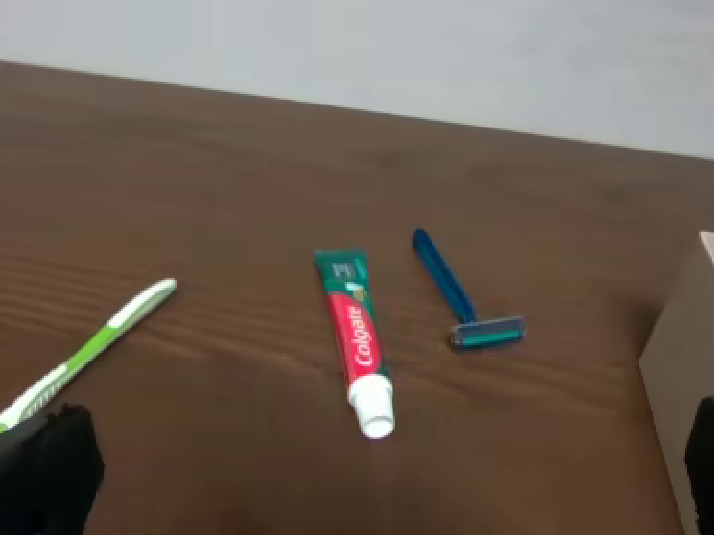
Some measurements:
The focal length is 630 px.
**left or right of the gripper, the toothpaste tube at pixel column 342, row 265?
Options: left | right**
left

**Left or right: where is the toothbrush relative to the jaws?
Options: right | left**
left

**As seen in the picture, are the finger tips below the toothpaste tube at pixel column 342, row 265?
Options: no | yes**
yes

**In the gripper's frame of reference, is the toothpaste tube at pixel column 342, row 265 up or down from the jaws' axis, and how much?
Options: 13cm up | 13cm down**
13cm down

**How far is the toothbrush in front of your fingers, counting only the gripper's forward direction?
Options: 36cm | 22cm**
22cm

